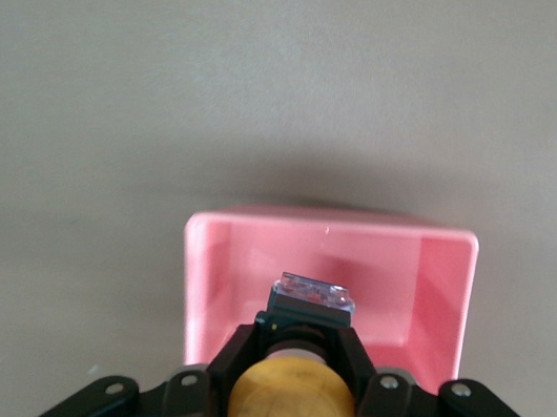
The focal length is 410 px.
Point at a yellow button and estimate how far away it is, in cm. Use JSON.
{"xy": [289, 404], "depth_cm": 11.1}
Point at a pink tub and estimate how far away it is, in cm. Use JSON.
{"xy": [406, 269], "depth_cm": 27.3}
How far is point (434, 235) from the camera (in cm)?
22.3
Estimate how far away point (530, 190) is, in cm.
27.2
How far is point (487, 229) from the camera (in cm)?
27.6
